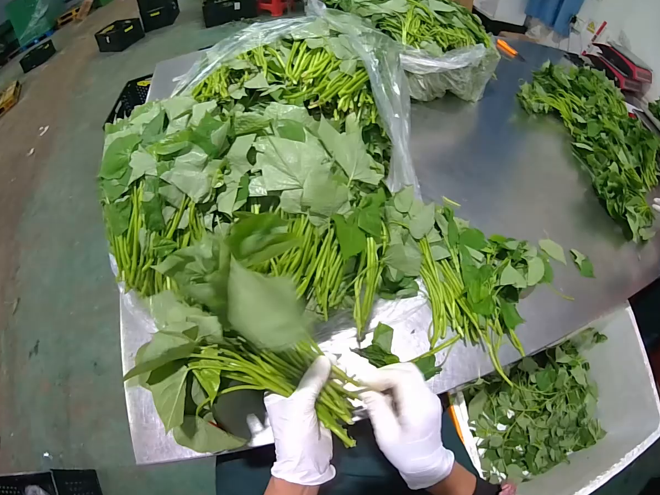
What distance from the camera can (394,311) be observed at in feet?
1.741

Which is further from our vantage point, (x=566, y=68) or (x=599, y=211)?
(x=566, y=68)

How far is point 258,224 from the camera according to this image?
0.255 m

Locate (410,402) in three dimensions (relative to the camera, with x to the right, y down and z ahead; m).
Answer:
(0.071, 0.137, 0.273)

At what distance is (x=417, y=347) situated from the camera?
50.1 cm

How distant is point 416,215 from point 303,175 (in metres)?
0.244

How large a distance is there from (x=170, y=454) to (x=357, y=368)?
0.325m

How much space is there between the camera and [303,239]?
0.414 m

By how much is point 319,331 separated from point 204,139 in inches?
12.46

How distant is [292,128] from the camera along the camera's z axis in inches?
16.45

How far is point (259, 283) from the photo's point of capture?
0.226 meters

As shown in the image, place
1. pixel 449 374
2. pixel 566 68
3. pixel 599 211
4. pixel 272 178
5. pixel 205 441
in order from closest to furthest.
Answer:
1. pixel 205 441
2. pixel 272 178
3. pixel 449 374
4. pixel 599 211
5. pixel 566 68

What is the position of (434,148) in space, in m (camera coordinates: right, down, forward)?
(0.283, -0.276, 0.875)

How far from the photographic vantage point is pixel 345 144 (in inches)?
17.22

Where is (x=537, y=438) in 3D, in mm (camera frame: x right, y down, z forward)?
(629, 567, 763)

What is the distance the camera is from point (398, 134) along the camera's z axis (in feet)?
1.859

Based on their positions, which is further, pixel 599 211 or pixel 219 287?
pixel 599 211

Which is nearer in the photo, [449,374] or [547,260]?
[449,374]

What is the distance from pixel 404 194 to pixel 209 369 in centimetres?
42.1

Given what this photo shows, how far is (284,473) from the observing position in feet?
0.887

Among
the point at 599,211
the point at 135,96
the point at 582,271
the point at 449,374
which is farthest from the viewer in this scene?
the point at 135,96

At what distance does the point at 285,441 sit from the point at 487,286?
15.58 inches

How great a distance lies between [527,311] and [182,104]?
0.647m
